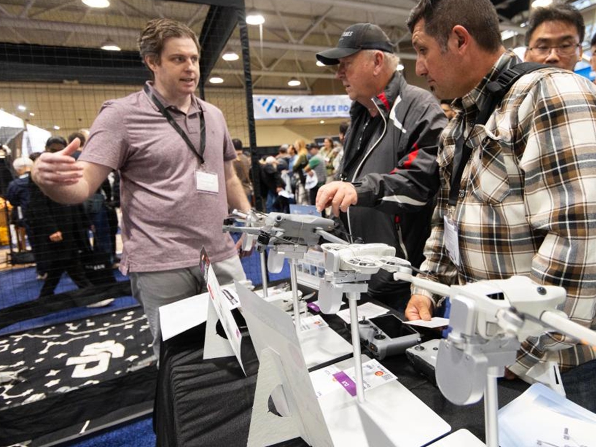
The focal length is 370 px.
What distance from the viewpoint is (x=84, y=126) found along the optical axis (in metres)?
6.56

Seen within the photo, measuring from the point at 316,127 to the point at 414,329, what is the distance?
1392 cm

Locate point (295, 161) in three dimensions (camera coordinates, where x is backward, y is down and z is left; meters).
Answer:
(-6.26, -1.03, 0.05)

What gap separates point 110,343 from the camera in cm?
261

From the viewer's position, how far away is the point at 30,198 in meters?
3.30

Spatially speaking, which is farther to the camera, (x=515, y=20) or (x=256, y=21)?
(x=515, y=20)

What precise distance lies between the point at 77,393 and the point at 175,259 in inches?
42.6

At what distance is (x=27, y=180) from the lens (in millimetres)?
3307

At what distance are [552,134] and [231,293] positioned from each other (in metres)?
0.98

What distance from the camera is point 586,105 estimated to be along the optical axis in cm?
65

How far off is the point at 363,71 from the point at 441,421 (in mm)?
1193

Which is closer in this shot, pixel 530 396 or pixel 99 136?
pixel 530 396

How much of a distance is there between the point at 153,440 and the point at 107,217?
2.87 meters

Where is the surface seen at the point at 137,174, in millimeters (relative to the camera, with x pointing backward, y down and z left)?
(-1350, -179, 584)

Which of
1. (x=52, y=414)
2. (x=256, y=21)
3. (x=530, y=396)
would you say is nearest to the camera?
(x=530, y=396)

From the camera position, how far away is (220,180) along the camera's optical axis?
60.3 inches

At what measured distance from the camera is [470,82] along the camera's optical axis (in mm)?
862

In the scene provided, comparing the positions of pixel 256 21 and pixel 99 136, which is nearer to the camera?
pixel 99 136

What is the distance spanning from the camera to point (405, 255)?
1363mm

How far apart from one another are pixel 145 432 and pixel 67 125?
5.56 metres

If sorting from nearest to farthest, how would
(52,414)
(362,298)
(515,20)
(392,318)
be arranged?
(392,318)
(362,298)
(52,414)
(515,20)

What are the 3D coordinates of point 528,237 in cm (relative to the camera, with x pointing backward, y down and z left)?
(-74, 3, -45)

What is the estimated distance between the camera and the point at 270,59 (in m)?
11.1
